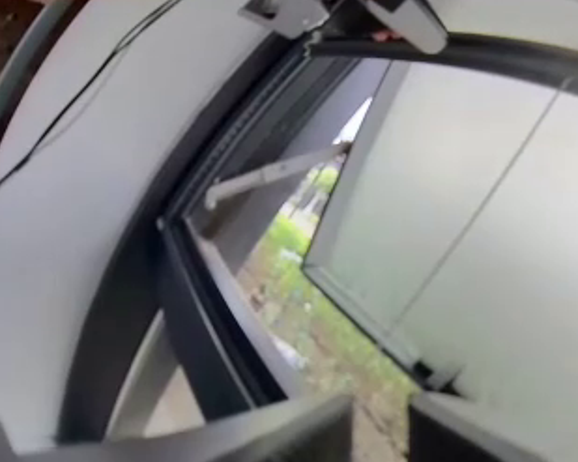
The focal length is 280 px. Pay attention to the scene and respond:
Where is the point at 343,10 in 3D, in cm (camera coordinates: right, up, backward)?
(3.7, 20.4, -22.6)

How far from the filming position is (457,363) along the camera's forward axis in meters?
0.36

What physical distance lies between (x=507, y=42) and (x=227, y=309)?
1.213 ft

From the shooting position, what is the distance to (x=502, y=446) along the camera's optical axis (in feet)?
0.15

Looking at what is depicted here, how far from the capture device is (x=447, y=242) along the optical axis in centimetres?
41.4

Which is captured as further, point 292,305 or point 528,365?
point 292,305

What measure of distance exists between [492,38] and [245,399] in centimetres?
37.3

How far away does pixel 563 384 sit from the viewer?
0.23 metres

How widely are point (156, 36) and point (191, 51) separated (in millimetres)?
60

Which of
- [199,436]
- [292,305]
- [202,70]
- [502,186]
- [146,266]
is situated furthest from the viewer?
[292,305]

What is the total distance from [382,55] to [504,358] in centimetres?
44.6

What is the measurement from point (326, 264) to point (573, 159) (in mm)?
528

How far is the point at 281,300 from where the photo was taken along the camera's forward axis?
2196 mm

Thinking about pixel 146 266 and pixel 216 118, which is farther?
pixel 146 266

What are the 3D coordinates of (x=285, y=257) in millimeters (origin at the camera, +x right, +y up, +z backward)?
(-33, -205, -2268)

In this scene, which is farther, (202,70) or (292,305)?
(292,305)

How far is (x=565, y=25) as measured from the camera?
0.27 meters

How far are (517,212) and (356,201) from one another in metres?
0.33

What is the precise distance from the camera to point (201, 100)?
0.47m

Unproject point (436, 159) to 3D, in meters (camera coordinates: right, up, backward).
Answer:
(0.255, 0.134, -0.450)

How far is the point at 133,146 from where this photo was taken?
0.46 meters

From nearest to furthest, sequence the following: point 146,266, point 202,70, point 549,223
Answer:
point 549,223, point 202,70, point 146,266

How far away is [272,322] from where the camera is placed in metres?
2.23
